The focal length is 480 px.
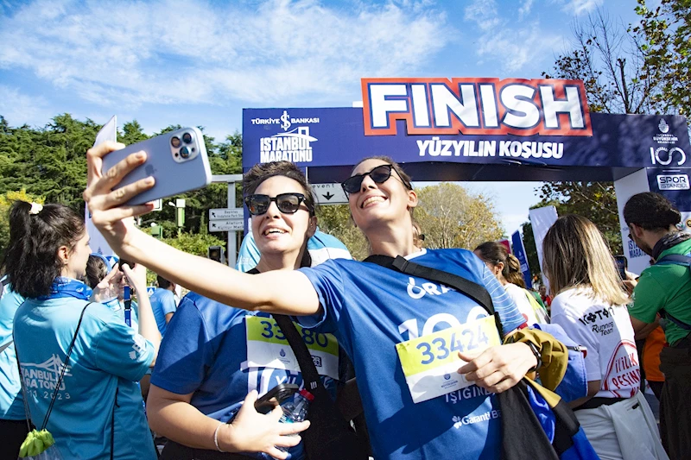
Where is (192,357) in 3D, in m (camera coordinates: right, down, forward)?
(-0.54, 0.45, 1.69)

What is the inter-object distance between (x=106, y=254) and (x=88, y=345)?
7.77 ft

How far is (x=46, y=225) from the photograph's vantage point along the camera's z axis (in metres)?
2.44

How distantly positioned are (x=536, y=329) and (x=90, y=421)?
81.1 inches

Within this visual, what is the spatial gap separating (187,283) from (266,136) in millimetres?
7395

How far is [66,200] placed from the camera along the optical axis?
33688 mm

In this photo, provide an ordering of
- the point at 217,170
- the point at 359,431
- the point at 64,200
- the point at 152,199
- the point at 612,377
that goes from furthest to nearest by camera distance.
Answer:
1. the point at 217,170
2. the point at 64,200
3. the point at 612,377
4. the point at 359,431
5. the point at 152,199

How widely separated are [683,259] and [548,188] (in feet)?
40.4

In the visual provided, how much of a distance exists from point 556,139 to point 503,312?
8326mm

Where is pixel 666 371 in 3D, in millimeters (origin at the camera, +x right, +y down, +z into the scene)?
(1979, 874, 2938)

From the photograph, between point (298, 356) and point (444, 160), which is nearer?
point (298, 356)

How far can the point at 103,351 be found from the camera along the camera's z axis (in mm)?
2279

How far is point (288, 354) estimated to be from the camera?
1803 millimetres

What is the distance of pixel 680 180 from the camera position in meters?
9.41

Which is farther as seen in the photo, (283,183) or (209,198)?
(209,198)

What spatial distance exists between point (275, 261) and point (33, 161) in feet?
134

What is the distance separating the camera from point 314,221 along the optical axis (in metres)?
2.31

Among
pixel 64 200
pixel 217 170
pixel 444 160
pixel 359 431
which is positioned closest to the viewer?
pixel 359 431

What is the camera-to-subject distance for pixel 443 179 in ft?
31.4

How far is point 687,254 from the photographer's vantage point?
2.91 meters

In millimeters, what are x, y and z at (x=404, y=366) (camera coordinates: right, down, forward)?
(192, 442, 1543)

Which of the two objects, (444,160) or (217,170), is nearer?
(444,160)

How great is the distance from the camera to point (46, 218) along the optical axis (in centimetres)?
246
